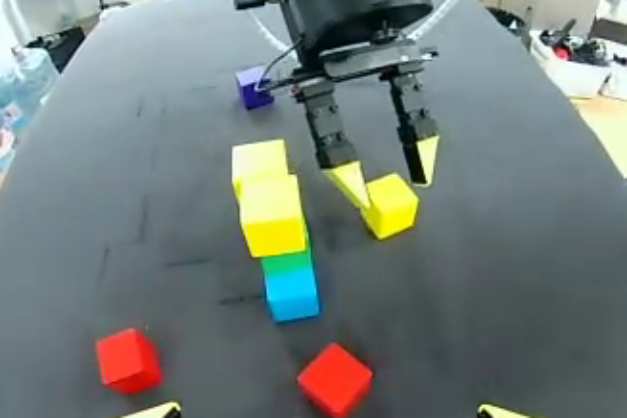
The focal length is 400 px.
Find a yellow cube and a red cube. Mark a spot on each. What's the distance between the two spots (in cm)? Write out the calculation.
Yellow cube: pixel (392, 211), depth ≈ 27.5 cm
Red cube: pixel (336, 380), depth ≈ 21.4 cm
Difference across the image ≈ 10.7 cm
Depth difference = 27.5 − 21.4 = 6.1 cm
Distance = √(difference across the image² + depth difference²) = √(10.7² + 6.1²) = 12.3 cm
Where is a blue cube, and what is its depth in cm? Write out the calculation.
Pixel: (290, 288)
Opposite edges: (266, 298), (316, 289)
Size in pixels = √((316 − 266)² + (298 − 289)²) = 51 px
True size ≈ 3.0 cm
Depth = focal length × true size / size in pixels = 400 × 3.0 / 51 = 23.5 cm
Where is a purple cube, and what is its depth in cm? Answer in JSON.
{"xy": [246, 81], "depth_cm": 36.3}
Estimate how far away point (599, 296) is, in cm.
26.4
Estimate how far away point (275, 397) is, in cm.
23.8
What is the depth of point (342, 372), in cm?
21.5
